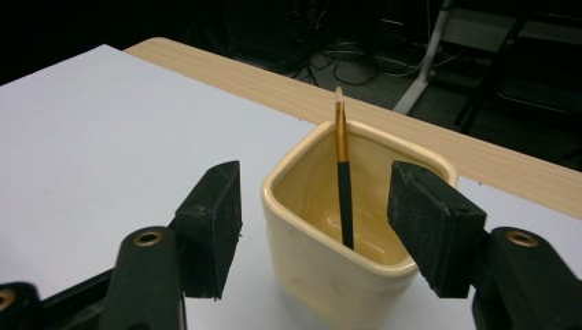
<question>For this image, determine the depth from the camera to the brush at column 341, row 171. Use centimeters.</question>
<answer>About 17.5 centimeters from the camera.</answer>
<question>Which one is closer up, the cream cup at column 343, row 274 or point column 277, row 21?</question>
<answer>Pretty sure it's the cream cup at column 343, row 274.</answer>
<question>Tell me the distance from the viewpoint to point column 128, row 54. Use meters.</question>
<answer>Roughly 0.484 meters from the viewpoint.</answer>
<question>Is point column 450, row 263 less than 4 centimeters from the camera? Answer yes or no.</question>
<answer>No</answer>
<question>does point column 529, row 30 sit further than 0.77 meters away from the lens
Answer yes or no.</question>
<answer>Yes</answer>
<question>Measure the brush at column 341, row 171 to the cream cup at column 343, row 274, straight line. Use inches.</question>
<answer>Approximately 2.5 inches.</answer>
